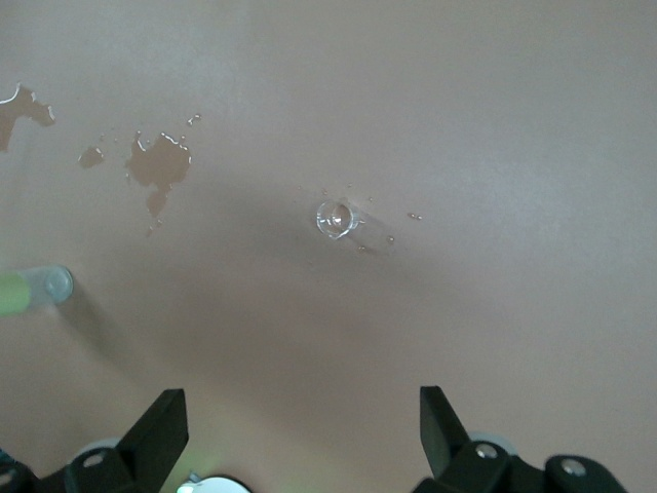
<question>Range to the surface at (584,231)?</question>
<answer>It's about 51.6 centimetres away.</answer>
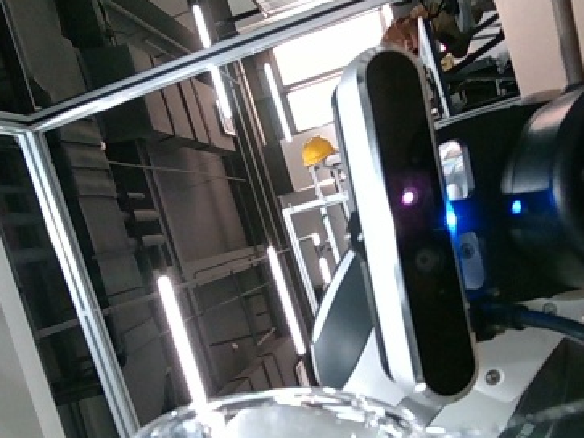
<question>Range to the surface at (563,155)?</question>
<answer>It's about 18.9 centimetres away.</answer>
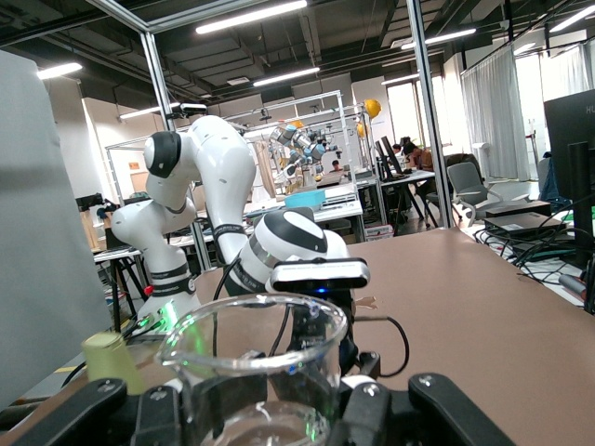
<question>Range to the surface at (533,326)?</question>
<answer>It's about 71.9 centimetres away.</answer>
